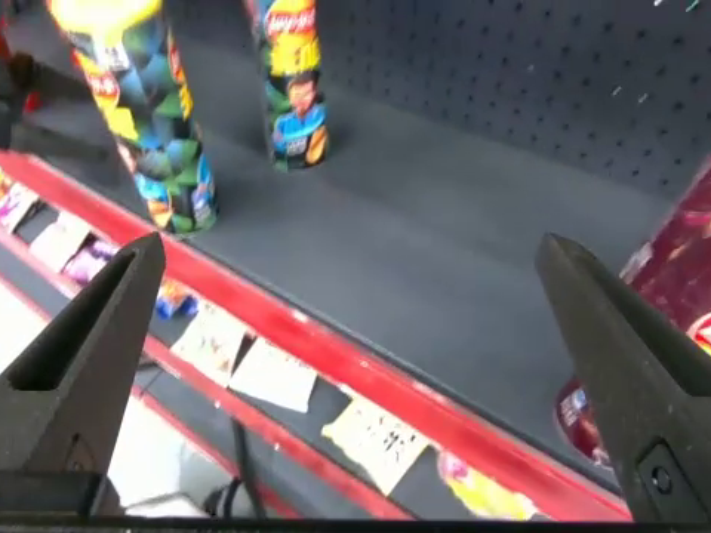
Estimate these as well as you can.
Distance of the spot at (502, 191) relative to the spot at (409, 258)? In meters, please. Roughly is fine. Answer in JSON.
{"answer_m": 0.13}
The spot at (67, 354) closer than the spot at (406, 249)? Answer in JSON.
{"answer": true}
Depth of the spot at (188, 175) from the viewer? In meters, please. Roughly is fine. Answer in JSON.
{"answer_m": 0.40}
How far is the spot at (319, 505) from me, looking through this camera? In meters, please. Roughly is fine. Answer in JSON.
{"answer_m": 1.04}
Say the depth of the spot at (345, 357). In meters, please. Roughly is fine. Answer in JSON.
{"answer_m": 0.39}
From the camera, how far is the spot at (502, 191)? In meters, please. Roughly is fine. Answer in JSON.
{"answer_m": 0.49}
